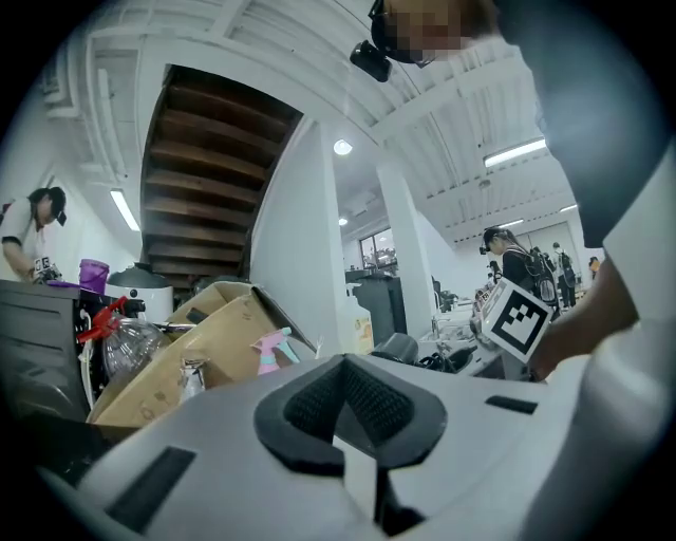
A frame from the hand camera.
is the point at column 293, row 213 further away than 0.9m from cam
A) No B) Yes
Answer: B
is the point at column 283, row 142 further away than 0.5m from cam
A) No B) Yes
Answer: B
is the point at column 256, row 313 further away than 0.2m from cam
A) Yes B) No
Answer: A
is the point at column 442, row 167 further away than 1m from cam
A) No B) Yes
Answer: B
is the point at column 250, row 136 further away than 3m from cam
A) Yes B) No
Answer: B
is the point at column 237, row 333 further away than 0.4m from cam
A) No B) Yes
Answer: A
